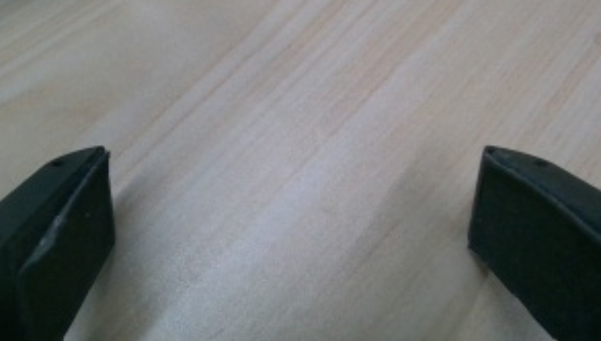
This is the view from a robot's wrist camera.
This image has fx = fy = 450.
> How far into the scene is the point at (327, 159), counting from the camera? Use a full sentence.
The distance between the camera and the point at (327, 159) comes out to 11.4 cm.
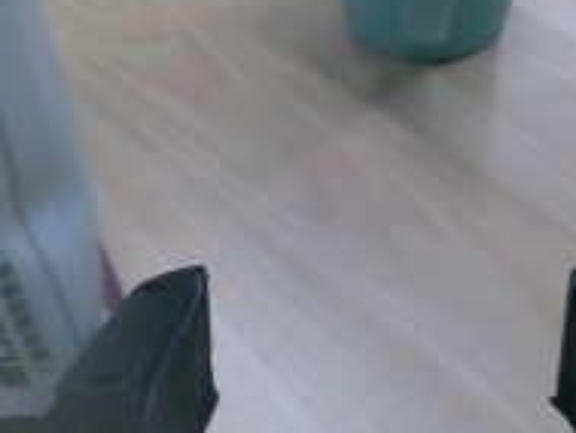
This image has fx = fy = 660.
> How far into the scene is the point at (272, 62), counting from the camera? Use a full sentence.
The distance between the camera and the point at (272, 62) comes out to 28.0 cm.
